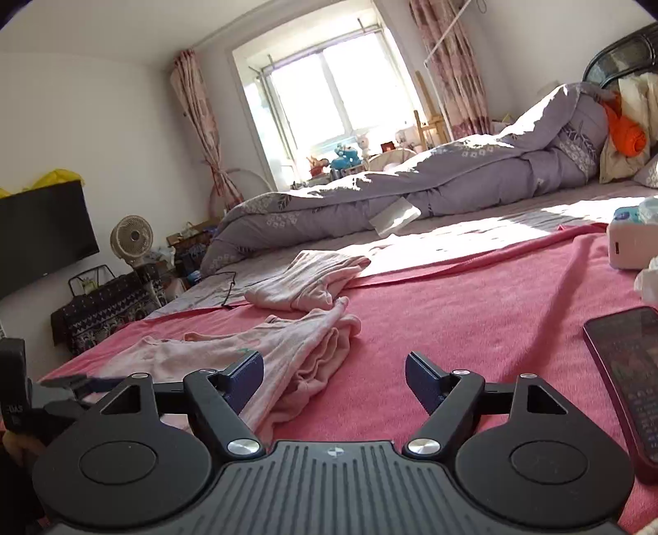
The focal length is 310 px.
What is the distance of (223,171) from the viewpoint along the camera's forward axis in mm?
2611

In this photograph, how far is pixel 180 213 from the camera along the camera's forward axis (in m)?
2.489

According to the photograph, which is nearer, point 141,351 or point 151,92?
point 141,351

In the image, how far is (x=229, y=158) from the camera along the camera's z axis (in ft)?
8.603

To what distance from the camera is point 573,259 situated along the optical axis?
312 millimetres

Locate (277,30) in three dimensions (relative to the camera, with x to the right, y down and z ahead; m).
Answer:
(-0.550, -2.426, 2.164)

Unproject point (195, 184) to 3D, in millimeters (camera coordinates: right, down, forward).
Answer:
(-1376, -989, 2714)

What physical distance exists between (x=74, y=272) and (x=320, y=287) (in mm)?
1852

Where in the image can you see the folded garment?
(309, 280)

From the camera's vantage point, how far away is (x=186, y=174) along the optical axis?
8.576 feet

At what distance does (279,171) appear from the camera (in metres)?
2.813

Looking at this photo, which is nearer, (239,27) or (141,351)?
(141,351)

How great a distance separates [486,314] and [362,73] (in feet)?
10.751

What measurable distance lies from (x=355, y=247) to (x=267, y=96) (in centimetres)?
306.7

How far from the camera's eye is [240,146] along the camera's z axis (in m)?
2.577

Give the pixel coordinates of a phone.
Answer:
(629, 371)

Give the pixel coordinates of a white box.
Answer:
[629,243]

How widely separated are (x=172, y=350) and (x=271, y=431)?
0.852 ft

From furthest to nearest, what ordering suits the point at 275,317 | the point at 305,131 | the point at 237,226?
the point at 305,131
the point at 237,226
the point at 275,317

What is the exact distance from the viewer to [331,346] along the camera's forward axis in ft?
0.938
